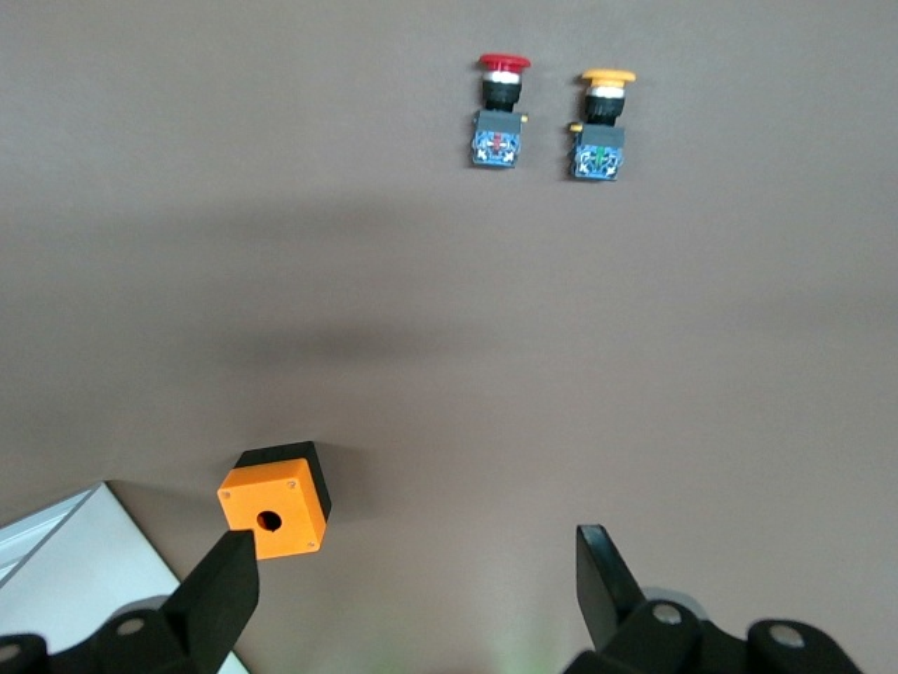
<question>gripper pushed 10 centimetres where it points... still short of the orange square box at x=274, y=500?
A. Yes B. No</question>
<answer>A</answer>
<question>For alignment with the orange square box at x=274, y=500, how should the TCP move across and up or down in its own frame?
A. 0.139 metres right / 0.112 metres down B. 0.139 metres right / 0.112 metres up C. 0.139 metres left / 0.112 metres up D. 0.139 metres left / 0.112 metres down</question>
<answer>D</answer>
